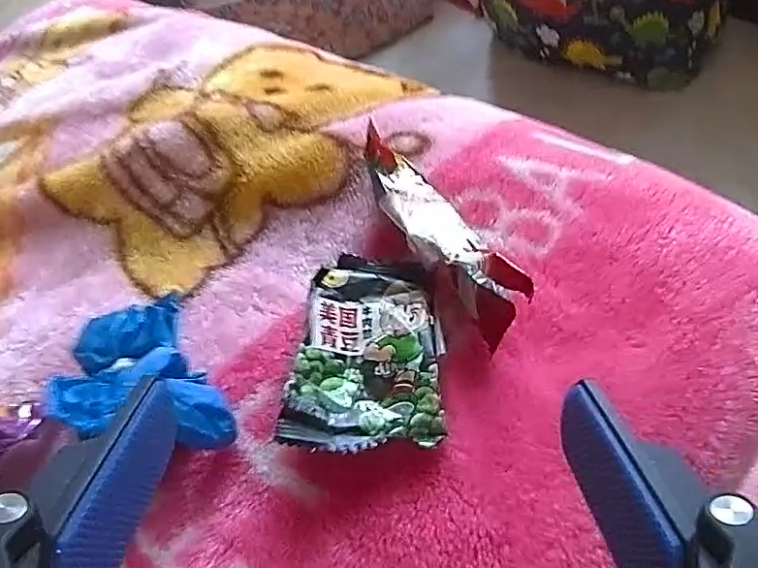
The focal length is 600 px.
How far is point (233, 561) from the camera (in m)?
0.163
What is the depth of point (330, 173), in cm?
27.5
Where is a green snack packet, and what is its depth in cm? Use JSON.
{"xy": [364, 364], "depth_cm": 19.2}
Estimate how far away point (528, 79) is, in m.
1.156
